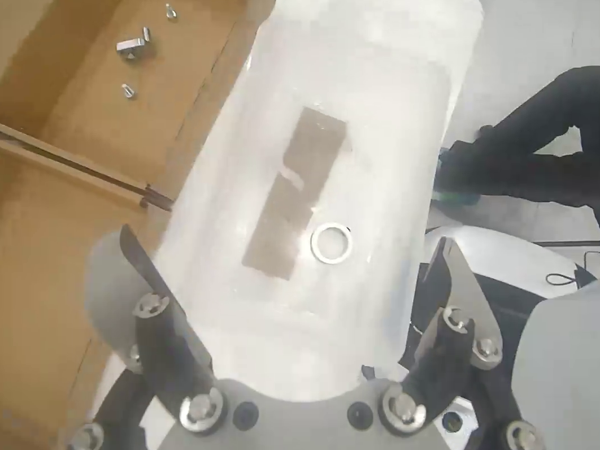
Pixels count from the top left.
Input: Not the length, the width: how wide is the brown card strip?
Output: roughly 6.4 centimetres
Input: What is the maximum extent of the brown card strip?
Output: roughly 23.9 centimetres
